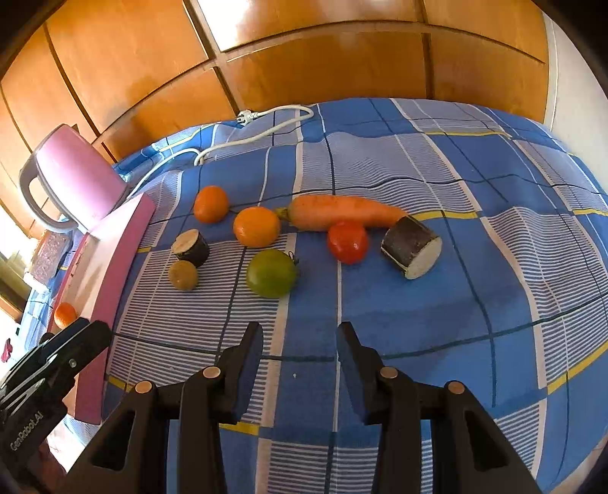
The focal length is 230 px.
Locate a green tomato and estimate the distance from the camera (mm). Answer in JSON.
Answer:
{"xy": [271, 273], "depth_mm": 147}

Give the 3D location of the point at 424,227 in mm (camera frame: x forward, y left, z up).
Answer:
(129, -78, 23)

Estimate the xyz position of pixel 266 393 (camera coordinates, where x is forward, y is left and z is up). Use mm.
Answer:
(121, 19, -75)

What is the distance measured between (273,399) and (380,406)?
0.075 meters

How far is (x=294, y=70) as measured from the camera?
0.313m

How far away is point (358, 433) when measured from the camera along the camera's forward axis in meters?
0.095

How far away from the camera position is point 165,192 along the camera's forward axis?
291 mm

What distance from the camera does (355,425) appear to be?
3.87 inches

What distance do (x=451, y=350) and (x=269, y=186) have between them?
0.224 meters

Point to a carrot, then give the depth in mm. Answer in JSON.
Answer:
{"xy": [342, 213], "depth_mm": 165}

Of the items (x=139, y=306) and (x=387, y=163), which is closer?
(x=139, y=306)

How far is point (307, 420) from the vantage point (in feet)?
0.348

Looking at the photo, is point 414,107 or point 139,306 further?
point 414,107

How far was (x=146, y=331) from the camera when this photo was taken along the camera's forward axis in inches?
6.60

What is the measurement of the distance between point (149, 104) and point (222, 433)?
0.577 metres

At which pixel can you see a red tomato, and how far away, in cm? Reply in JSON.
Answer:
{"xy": [348, 242], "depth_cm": 15.2}

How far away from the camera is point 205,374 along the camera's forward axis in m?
0.073

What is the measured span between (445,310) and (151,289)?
0.248 metres

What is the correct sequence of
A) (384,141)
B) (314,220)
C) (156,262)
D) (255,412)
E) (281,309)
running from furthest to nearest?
(384,141) > (156,262) > (314,220) > (281,309) > (255,412)

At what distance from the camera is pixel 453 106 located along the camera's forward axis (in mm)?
276

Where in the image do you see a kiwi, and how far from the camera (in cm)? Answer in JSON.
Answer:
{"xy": [183, 274], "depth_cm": 17.4}
